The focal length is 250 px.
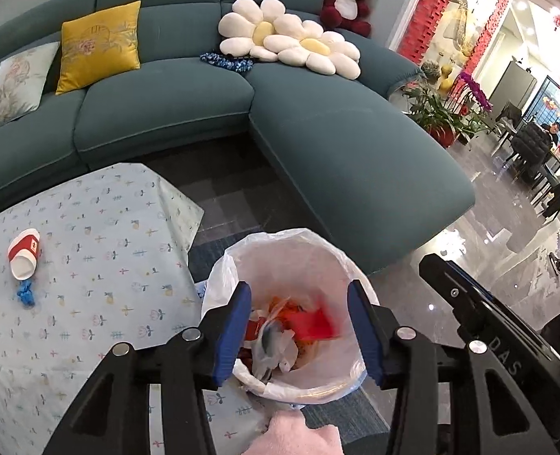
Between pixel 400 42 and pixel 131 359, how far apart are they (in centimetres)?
192.2

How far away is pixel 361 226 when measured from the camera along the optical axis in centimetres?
58.0

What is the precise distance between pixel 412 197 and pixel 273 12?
4.124 feet

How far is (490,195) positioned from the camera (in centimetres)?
182.6

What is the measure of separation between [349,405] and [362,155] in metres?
0.780

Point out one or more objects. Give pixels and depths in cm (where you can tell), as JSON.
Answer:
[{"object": "red-and-white cup", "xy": [22, 255]}, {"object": "blue scrap", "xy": [26, 294]}, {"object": "teal corner sofa", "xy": [337, 147], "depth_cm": 68.0}, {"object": "grey pouch", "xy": [270, 342], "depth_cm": 44.9}, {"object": "pale floral cloth", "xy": [93, 281], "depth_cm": 30.2}, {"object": "red packet", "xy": [317, 322], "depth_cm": 46.1}]

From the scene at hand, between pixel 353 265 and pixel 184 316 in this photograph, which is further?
pixel 353 265

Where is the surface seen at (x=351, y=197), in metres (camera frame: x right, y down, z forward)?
(0.176, -0.074, 0.602)

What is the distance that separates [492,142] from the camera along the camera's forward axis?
309.8 cm

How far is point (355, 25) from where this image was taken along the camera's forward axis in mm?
1250

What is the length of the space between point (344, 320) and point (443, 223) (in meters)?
0.545

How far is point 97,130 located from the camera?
629 mm

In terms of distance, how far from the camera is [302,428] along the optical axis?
24.1cm

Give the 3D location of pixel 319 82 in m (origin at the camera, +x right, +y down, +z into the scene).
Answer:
(0.163, -0.626, 0.945)

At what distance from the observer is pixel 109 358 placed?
0.219 feet

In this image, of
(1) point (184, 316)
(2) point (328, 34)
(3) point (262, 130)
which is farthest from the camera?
(2) point (328, 34)

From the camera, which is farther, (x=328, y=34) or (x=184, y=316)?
(x=328, y=34)

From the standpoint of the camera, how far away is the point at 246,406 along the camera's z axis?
25.6 centimetres
